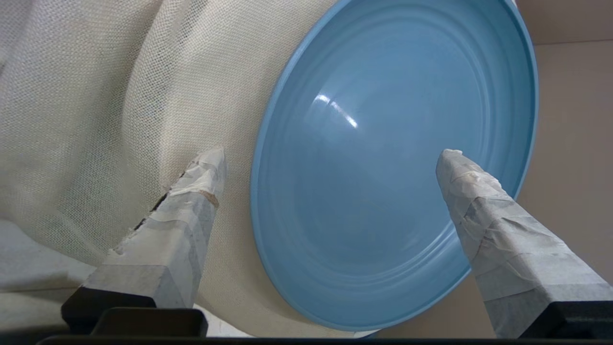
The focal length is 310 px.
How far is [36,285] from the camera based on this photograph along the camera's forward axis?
532mm

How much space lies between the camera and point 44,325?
55.4cm

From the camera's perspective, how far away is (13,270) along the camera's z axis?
511mm

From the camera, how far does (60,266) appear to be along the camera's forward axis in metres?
0.541
